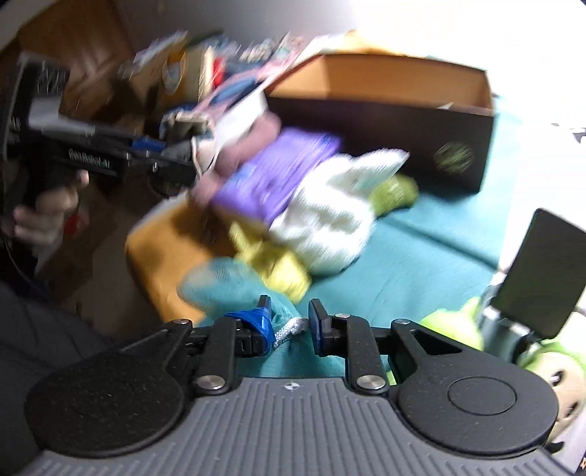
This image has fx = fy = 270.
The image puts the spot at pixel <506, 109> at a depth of 0.377 m.
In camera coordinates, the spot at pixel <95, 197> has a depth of 1.619 m.
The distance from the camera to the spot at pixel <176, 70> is 0.724 m.
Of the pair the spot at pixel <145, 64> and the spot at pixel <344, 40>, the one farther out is the spot at pixel <145, 64>.
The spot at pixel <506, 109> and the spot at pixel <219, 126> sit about 0.593 m from each other.
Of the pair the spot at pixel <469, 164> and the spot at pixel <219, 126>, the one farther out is the spot at pixel <219, 126>.
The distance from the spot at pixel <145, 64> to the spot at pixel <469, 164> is 1.245 m.
